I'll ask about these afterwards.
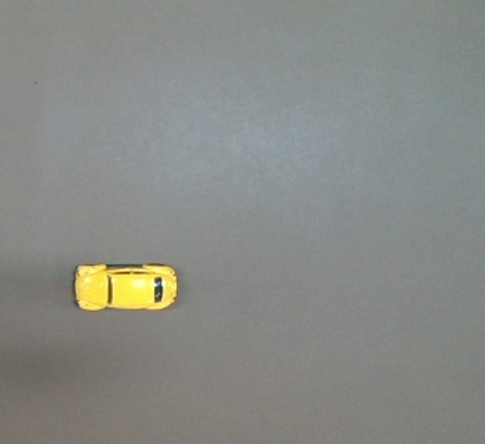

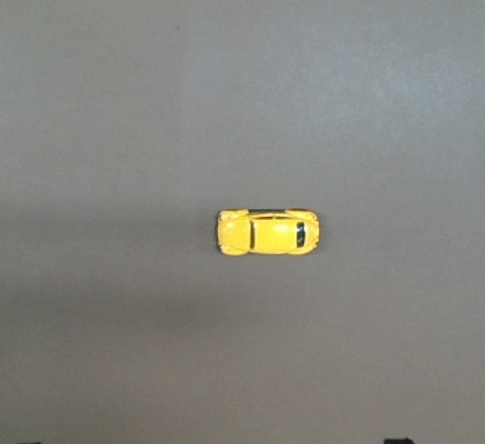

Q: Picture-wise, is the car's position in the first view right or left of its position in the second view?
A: Left.
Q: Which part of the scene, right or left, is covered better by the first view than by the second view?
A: Right.
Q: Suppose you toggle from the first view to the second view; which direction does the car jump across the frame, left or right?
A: Right.
